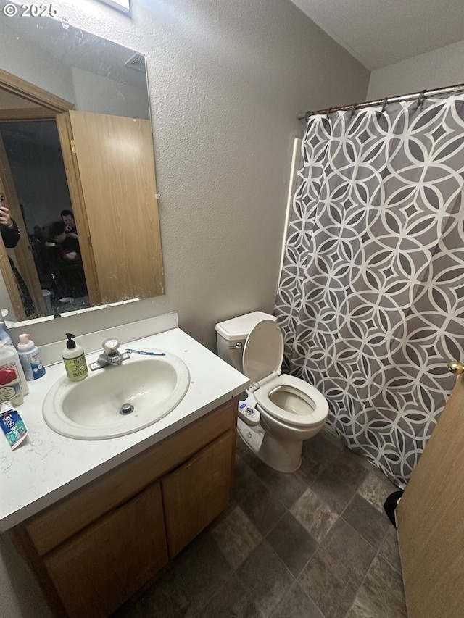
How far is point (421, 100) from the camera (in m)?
1.065
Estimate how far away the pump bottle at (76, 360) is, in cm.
88.2
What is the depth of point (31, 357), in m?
0.882
